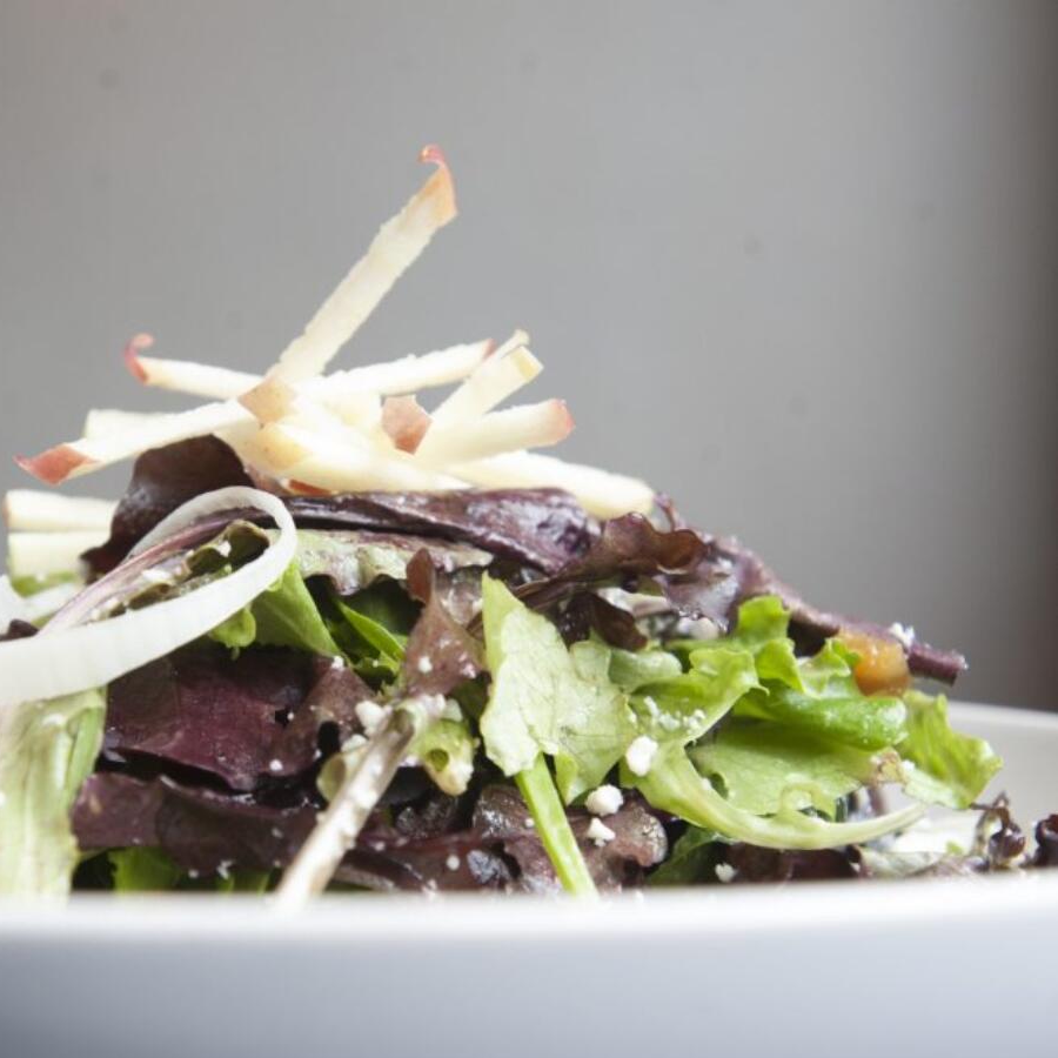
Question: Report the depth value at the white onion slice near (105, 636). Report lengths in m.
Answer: 0.287

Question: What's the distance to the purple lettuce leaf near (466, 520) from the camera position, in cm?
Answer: 33.4

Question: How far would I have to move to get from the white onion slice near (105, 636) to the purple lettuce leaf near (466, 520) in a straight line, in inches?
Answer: 2.7

